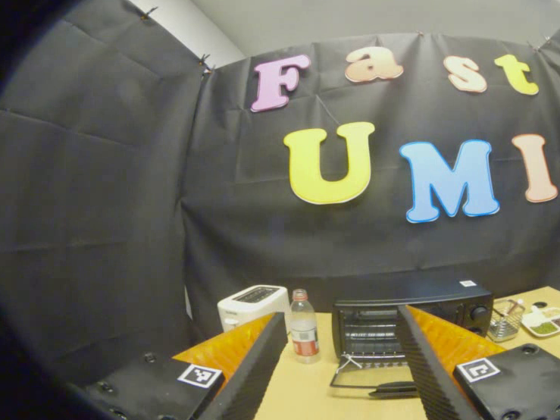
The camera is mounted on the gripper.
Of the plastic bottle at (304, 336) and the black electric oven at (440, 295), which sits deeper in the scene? plastic bottle
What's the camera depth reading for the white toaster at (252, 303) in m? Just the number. 0.59
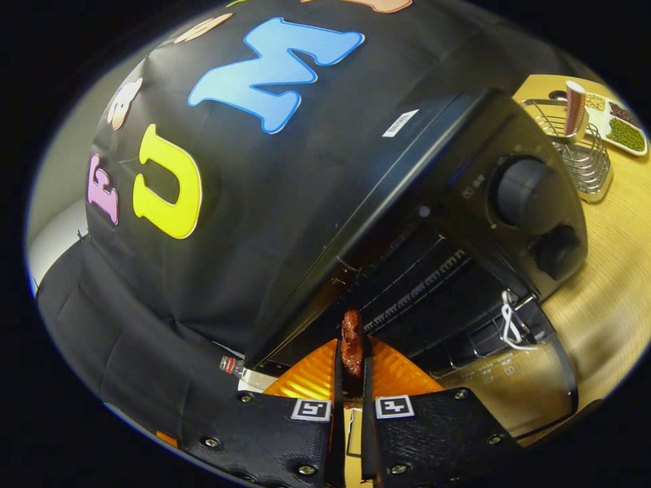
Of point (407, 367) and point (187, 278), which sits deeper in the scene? point (187, 278)
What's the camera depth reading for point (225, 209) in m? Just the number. 0.47
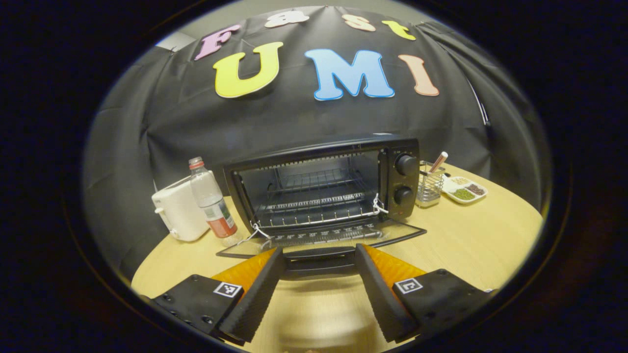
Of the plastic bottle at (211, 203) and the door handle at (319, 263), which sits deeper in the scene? plastic bottle
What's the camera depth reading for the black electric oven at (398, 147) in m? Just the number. 0.23
